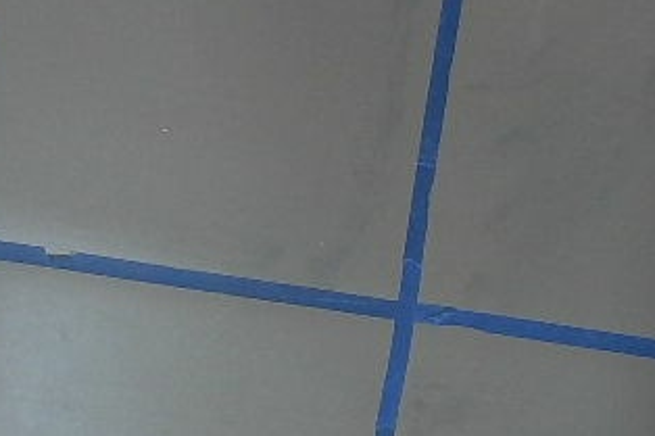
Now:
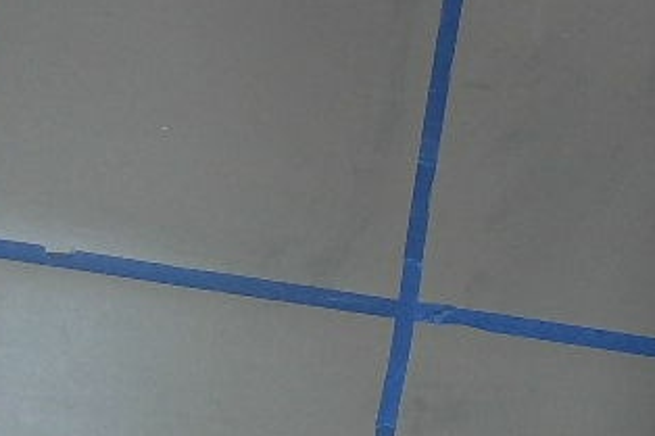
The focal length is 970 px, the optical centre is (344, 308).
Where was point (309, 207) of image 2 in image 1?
[309, 209]
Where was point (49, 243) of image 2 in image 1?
[49, 244]
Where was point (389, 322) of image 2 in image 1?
[388, 323]
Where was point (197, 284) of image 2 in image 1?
[196, 286]
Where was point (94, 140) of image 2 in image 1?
[94, 142]
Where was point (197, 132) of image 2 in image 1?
[196, 134]
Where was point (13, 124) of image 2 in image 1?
[13, 125]
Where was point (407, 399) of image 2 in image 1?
[407, 400]
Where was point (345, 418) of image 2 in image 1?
[344, 419]
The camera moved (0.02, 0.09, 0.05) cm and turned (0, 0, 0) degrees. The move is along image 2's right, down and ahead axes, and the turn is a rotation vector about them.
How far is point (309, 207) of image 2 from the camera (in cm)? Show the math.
In image 1: (309, 209)
Lens distortion: small
Without the rotation = (309, 209) rotated by (0, 0, 0) degrees = (309, 209)
Disparity in y = 209 - 207 = 2 px, too small to triangulate
Estimated depth ~ 50.5 cm
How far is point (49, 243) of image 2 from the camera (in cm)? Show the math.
In image 1: (49, 244)
Lens distortion: small
Without the rotation = (49, 244) rotated by (0, 0, 0) degrees = (49, 244)
Disparity in y = 244 - 243 = 1 px, too small to triangulate
Estimated depth ~ 50.6 cm
